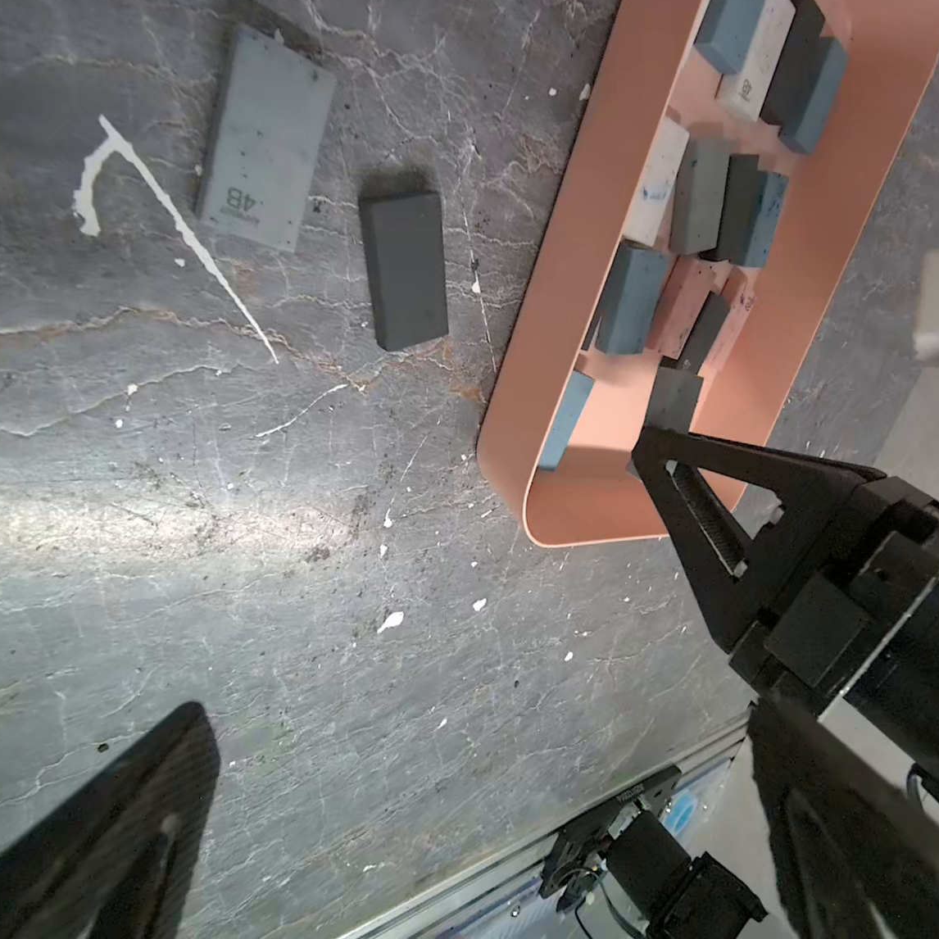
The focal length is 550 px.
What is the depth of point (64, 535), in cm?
15.2
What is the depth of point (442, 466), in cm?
22.6
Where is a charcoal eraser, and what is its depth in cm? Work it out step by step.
Location: (404, 269)
Endpoints: (368, 276), (443, 267)
Size in the image = √((443 − 368)² + (276 − 267)²) = 76 px
Actual size ≈ 2.5 cm
Depth = focal length × actual size ÷ size in the image = 550 × 2.5 ÷ 76 = 18.1 cm
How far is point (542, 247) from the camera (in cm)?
21.1
